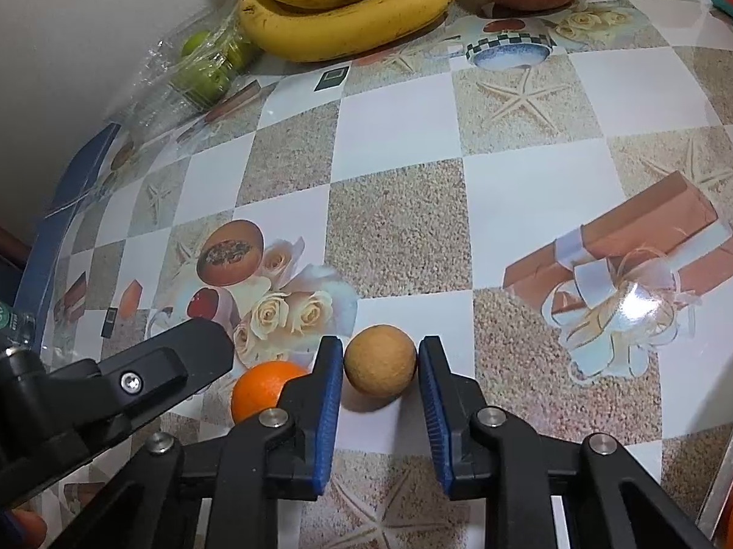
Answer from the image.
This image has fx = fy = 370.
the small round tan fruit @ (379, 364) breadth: 0.025 m
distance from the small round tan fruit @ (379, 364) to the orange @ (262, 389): 0.041 m
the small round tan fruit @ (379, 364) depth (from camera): 0.116 m
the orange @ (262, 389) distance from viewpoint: 0.117 m
